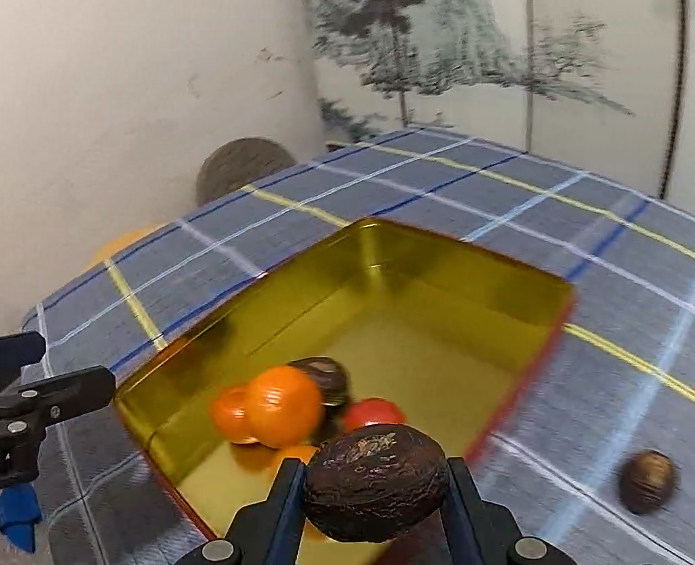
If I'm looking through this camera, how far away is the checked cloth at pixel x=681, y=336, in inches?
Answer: 9.7 in
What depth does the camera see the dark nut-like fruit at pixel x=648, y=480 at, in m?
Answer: 0.148 m
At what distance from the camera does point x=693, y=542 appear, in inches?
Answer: 5.0 in
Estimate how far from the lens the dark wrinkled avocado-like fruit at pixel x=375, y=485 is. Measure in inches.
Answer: 3.7 in
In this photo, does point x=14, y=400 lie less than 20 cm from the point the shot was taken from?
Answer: Yep
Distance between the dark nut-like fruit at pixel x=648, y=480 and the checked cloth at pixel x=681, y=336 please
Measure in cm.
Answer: 16.0 cm
